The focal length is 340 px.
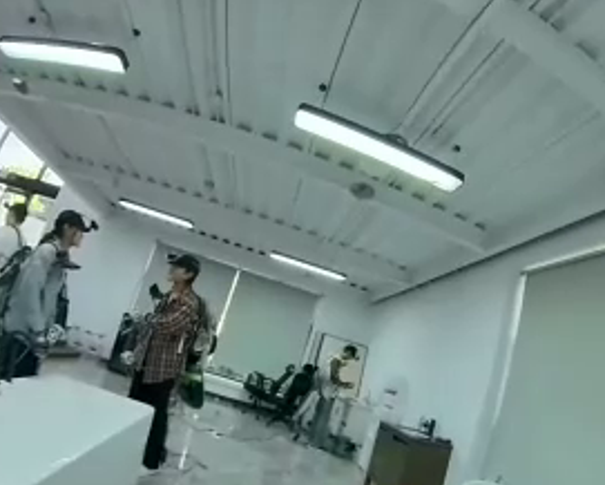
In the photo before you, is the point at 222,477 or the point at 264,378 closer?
the point at 222,477

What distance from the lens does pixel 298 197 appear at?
403.8 centimetres

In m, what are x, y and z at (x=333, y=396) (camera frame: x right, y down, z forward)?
(0.402, 2.147, 4.384)

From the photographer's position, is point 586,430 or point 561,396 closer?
point 586,430

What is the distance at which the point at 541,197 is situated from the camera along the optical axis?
2.427 metres

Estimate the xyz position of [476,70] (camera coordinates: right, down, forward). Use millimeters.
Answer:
(951, -1046, 1792)

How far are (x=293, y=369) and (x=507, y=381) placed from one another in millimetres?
3004

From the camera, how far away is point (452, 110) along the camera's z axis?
212.4cm

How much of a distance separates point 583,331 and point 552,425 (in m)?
0.758

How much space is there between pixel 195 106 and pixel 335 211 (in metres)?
1.871

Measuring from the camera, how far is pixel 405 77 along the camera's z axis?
2045mm

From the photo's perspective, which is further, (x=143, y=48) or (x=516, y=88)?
(x=143, y=48)

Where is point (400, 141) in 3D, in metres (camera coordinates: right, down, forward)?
(0.624, -0.680, 2.208)

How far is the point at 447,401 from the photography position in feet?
9.782

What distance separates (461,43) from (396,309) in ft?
13.228

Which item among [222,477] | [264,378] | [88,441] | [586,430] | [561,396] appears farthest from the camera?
[264,378]

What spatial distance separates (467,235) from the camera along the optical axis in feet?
10.286

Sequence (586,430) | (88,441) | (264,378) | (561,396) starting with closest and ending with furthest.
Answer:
1. (88,441)
2. (586,430)
3. (561,396)
4. (264,378)

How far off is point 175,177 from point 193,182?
0.876ft

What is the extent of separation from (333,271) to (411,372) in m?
1.771

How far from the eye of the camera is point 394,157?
2243 millimetres

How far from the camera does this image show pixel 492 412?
2410mm

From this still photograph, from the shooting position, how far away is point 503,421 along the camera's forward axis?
2.271m
